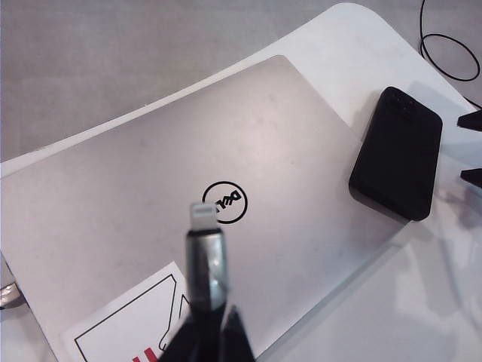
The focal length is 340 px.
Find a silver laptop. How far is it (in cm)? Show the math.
Pixel: (96, 215)
Opposite edges: (33, 310), (352, 165)
Apparent span = sqrt((352 - 33)^2 + (310 - 165)^2) = 350 px
True span ≈ 29.7 cm
Depth = focal length * true span / apparent span = 340 * 29.7 / 350 = 28.9 cm
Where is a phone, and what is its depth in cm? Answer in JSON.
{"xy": [395, 166], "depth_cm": 34.5}
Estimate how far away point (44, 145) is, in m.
1.035
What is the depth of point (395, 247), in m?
0.337
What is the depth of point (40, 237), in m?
0.261
